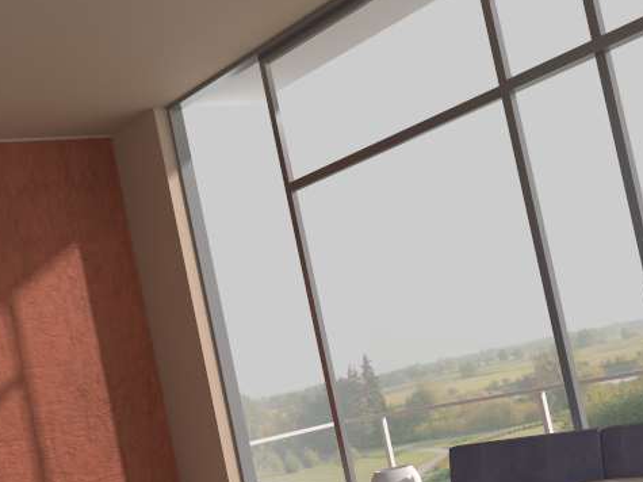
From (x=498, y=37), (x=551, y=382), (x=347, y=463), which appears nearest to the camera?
(x=498, y=37)

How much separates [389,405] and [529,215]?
19002 millimetres

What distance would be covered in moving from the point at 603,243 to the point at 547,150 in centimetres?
215

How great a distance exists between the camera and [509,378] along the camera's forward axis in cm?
2366

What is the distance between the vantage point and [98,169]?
25.0ft

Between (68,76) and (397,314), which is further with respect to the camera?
(397,314)

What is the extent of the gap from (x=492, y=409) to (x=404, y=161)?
17.3 ft

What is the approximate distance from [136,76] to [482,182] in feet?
59.2

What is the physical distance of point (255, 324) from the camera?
2409 centimetres

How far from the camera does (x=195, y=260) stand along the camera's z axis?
721 cm

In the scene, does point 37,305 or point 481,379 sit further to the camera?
point 481,379

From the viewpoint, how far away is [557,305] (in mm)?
4991

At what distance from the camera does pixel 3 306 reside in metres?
7.06

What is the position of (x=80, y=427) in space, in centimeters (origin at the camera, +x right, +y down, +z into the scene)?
(-144, 111, 716)

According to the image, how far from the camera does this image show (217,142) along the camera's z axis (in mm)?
24534

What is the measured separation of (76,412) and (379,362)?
1694 centimetres

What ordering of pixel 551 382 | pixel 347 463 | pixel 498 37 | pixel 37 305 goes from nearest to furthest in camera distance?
pixel 498 37 → pixel 347 463 → pixel 37 305 → pixel 551 382

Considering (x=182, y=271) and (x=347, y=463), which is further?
(x=182, y=271)

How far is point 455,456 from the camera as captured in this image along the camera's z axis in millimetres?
4939

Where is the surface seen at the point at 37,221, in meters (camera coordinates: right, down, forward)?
(-1.71, -0.11, 7.30)

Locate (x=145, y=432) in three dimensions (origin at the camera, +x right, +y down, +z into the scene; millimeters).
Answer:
(-1089, 1186, 7397)

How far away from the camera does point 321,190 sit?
2431 centimetres

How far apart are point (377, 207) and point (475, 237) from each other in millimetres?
2068
